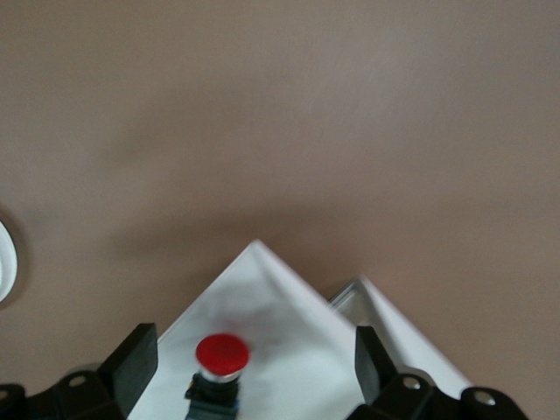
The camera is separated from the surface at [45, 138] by 387 millimetres.
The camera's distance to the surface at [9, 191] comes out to 400 millimetres.
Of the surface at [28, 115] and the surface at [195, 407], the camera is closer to the surface at [195, 407].
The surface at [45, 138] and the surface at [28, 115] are 31 millimetres apart.
